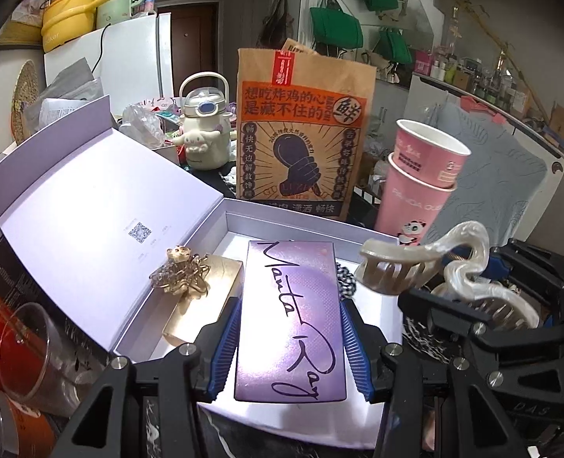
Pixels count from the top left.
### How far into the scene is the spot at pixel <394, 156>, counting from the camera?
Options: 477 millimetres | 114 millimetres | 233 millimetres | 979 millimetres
233 millimetres

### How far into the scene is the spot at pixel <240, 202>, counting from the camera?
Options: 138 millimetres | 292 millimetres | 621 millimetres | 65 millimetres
292 millimetres

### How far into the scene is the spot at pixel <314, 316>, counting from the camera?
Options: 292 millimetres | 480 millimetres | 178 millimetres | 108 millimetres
108 millimetres

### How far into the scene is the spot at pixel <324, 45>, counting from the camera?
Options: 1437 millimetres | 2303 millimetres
1437 millimetres

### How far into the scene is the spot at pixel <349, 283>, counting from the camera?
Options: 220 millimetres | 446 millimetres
220 millimetres

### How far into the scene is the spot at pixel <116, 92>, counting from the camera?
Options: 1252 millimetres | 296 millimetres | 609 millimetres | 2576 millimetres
609 millimetres

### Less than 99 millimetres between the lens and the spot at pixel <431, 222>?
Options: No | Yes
No

